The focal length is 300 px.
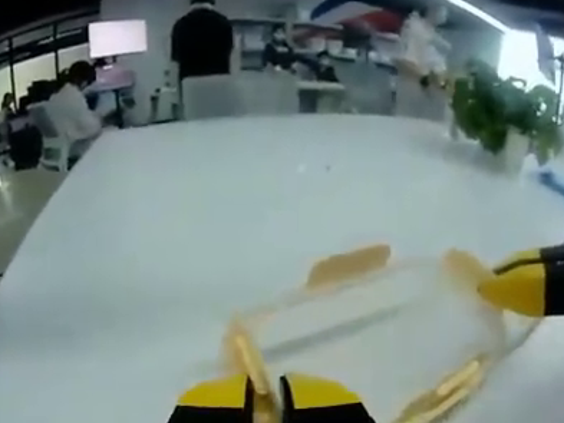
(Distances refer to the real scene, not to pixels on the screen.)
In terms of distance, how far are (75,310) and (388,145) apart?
756mm

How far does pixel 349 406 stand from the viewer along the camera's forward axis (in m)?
0.076

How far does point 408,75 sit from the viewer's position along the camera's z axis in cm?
140.0

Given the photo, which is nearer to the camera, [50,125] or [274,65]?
[50,125]

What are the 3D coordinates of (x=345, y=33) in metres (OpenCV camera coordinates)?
(1.070, -2.936, 4.311)

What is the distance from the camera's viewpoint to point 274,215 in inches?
14.97

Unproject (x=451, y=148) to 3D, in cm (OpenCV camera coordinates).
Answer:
(52.0, -19.9, 81.5)

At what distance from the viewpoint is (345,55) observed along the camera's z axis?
4464 mm

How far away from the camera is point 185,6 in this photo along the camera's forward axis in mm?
3679

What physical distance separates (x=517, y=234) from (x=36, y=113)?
8.064ft

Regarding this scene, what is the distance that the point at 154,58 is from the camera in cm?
372.3

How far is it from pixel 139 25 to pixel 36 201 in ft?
6.252

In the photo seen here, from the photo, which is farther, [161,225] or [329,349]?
[161,225]

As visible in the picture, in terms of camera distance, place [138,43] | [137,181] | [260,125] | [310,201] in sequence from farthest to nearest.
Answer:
1. [138,43]
2. [260,125]
3. [137,181]
4. [310,201]

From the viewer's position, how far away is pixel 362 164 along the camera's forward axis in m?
0.586

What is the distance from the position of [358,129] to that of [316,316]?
2.588 ft

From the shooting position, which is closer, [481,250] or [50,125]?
[481,250]

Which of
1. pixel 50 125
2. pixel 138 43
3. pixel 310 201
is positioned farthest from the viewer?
pixel 138 43

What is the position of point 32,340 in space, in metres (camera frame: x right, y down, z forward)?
(-0.212, 0.107, 0.174)

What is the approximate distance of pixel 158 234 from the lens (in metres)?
0.334

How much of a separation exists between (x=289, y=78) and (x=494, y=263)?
1.005 m

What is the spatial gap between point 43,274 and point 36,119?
6.873 feet

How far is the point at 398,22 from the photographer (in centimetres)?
461.9
